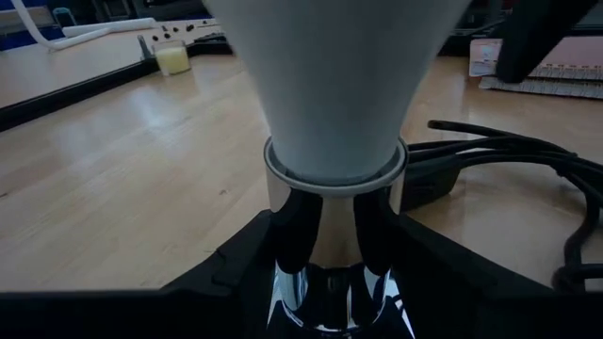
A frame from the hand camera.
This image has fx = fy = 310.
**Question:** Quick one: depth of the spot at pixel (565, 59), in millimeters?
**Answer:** about 280 mm

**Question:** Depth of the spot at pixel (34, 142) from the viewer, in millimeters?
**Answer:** about 306 mm

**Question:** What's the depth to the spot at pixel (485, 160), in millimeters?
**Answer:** about 176 mm

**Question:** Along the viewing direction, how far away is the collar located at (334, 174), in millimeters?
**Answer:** about 76 mm

